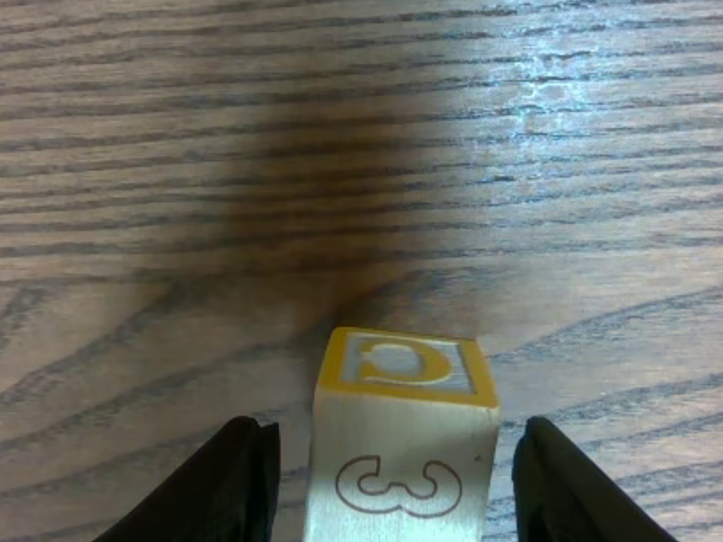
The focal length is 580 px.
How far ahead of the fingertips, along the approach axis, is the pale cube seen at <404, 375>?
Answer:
0.7 centimetres
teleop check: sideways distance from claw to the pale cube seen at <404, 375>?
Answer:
right by 0.5 centimetres
